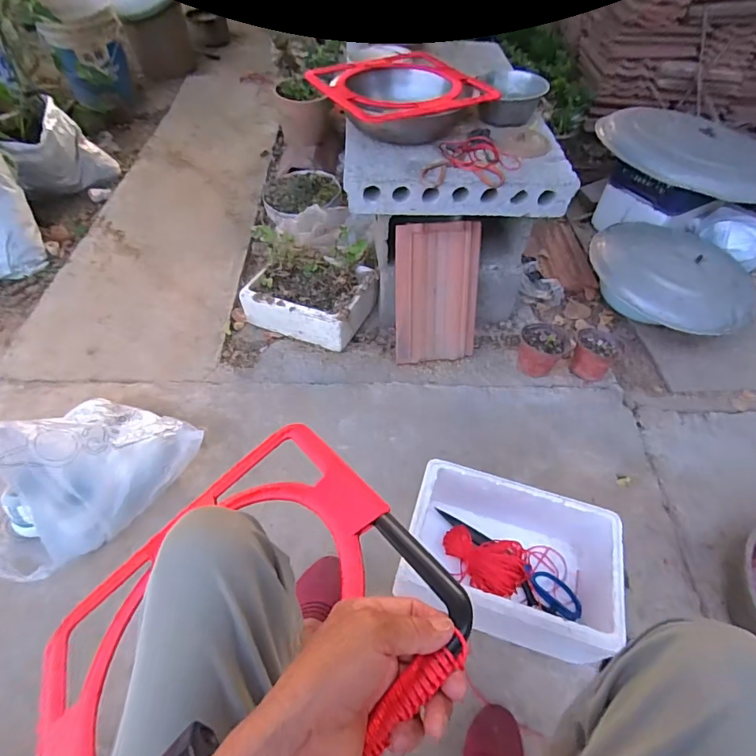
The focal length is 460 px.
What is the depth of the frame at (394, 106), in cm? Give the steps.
Opposite edges: (304, 73), (499, 97)
Real size ≈ 43.7 cm
Apparent size = √((499 − 304)² + (97 − 73)²) = 196 px
Distance = focal length × real size / apparent size = 460 × 43.7 / 196 = 102.6 cm
